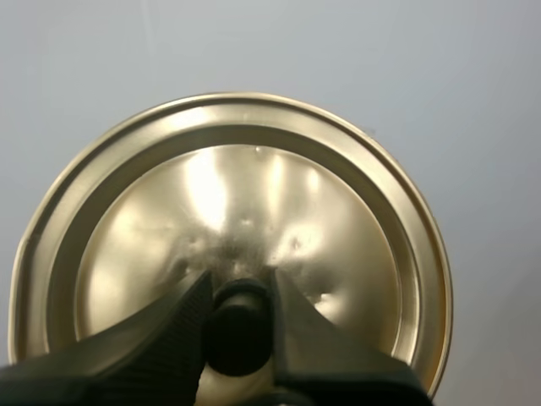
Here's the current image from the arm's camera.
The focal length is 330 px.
Check whether the distance from the camera to point (x=498, y=267) exceeds 60 cm.
no

How far is point (x=483, y=151) to point (x=486, y=205) (cm)?
around 5.0 cm

how far point (x=166, y=57) from point (x=512, y=311)
(Unit: cm)
around 41.7 cm

Using depth, how far is point (x=515, y=266) from point (x=498, y=267) (cm)?
around 1.8 cm

Depth estimate for point (x=515, y=266), please. (Unit: cm)
around 31.8 cm

Report the depth value at point (x=512, y=311). (Unit: cm)
around 33.3 cm

Where along the depth axis is point (x=486, y=205), counting from the camera (cm)?
around 30.5 cm

